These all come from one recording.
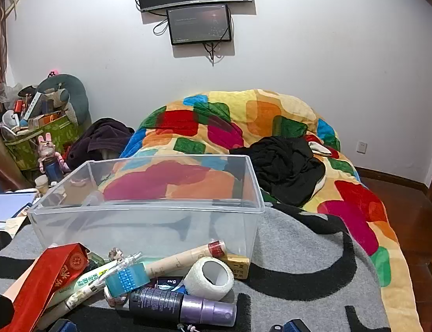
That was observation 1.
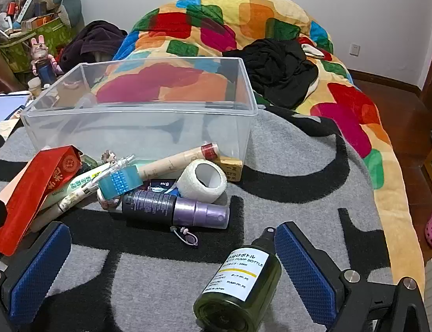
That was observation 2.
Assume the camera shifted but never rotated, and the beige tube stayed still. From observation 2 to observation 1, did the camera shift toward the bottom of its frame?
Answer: No
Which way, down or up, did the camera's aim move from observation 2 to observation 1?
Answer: Up
